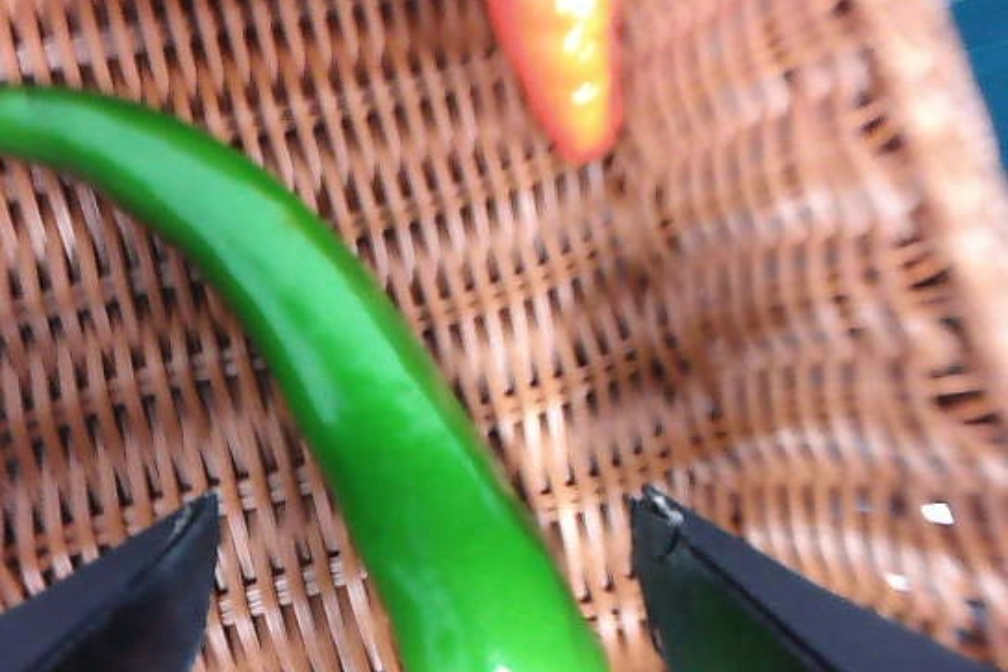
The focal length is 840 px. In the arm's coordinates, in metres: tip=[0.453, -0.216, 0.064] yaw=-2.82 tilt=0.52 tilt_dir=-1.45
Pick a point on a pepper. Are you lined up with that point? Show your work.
Pepper: pixel (358, 406)
Going straight down, the gripper lands at: (425, 517)
Error right in the image ≈ -0.011 m
Error up in the image ≈ 0.018 m
Image right, in the arm's axes = (cos(yaw), sin(yaw)) = (cos(-2.82), sin(-2.82)) = (-0.949, -0.316)
Image up, in the arm's axes = (-sin(yaw), cos(yaw)) = (0.316, -0.949)
Move = error right * image right + error up * image up = -0.011 * (-0.949, -0.316) + 0.018 * (0.316, -0.949) = (0.016, -0.014) m
New position = tip + move = (0.453, -0.216) + (0.016, -0.014) = (0.469, -0.230) m
Distance to move = sqrt(0.016^2 + (-0.014)^2) = 0.021 m
Lined up (within 0.02 m)? 0.021 >= 0.02, so no
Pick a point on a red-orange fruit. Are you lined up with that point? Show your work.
Red-orange fruit: pixel (553, 13)
Going straight down, the gripper lands at: (425, 517)
Error right in the image ≈ 0.025 m
Error up in the image ≈ 0.091 m
Image right, in the arm's axes = (cos(yaw), sin(yaw)) = (cos(-2.82), sin(-2.82)) = (-0.949, -0.316)
Image up, in the arm's axes = (-sin(yaw), cos(yaw)) = (0.316, -0.949)
Move = error right * image right + error up * image up = 0.025 * (-0.949, -0.316) + 0.091 * (0.316, -0.949) = (0.005, -0.094) m
New position = tip + move = (0.453, -0.216) + (0.005, -0.094) = (0.458, -0.310) m
Distance to move = sqrt(0.005^2 + (-0.094)^2) = 0.094 m
Lined up (within 0.02 m)? 0.094 >= 0.02, so no
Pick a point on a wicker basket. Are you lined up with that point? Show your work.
Wicker basket: pixel (47, 384)
Going straight down, the gripper lands at: (425, 517)
Error right in the image ≈ -0.071 m
Error up in the image ≈ 0.026 m
Image right, in the arm's axes = (cos(yaw), sin(yaw)) = (cos(-2.82), sin(-2.82)) = (-0.949, -0.316)
Image up, in the arm's axes = (-sin(yaw), cos(yaw)) = (0.316, -0.949)
Move = error right * image right + error up * image up = -0.071 * (-0.949, -0.316) + 0.026 * (0.316, -0.949) = (0.076, -0.002) m
New position = tip + move = (0.453, -0.216) + (0.076, -0.002) = (0.529, -0.218) m
Distance to move = sqrt(0.076^2 + (-0.002)^2) = 0.076 m
Lined up (within 0.02 m)? 0.076 >= 0.02, so no
